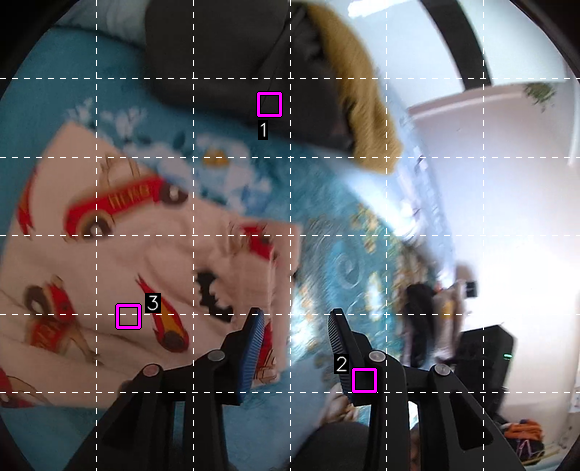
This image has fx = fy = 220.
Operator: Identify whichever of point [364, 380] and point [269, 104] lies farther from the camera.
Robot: point [269, 104]
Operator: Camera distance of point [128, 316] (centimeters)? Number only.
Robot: 11.1
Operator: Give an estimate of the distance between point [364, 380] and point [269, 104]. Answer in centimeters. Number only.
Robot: 22.5
